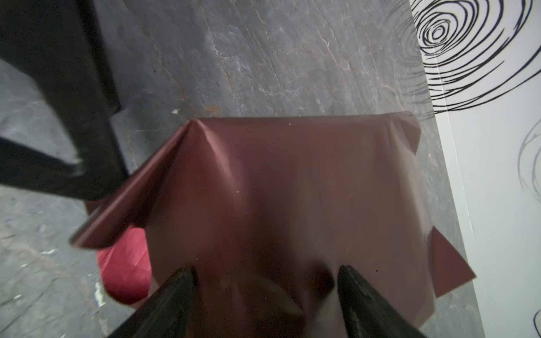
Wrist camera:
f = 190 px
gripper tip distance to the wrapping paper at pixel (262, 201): 40 mm
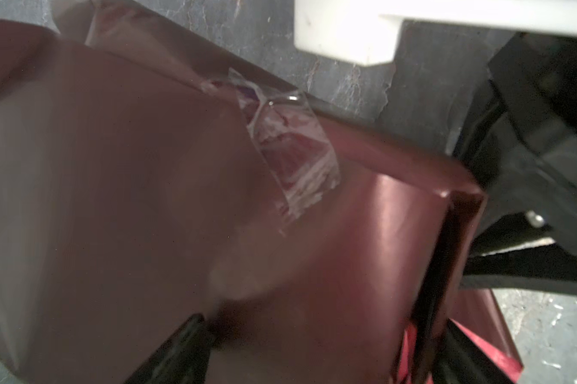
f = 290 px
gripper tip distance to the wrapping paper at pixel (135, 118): 89 mm
